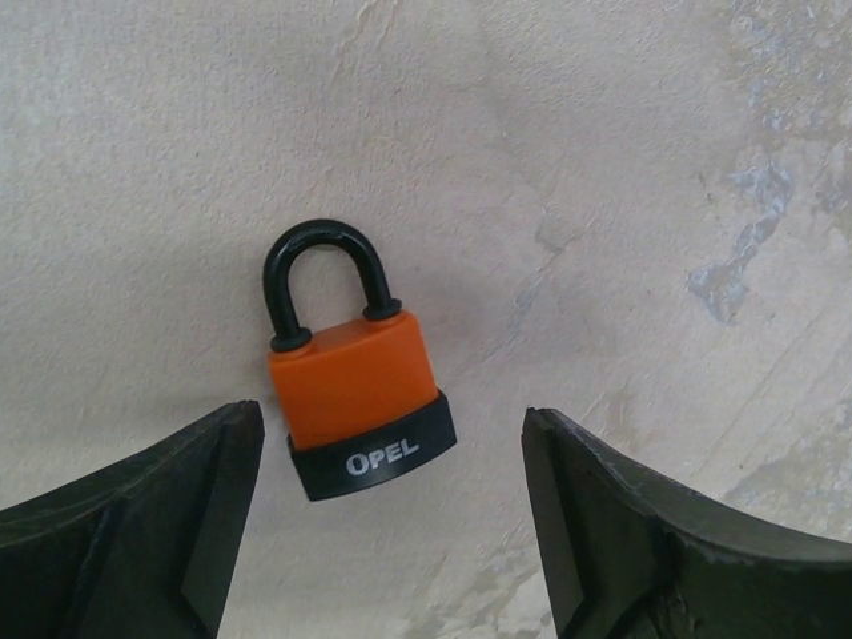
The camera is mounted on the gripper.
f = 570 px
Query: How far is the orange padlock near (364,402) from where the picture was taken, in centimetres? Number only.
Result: 15.2
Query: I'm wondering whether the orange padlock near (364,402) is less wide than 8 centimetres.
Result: Yep.
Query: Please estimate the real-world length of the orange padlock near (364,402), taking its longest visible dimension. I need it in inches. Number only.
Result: 2.8
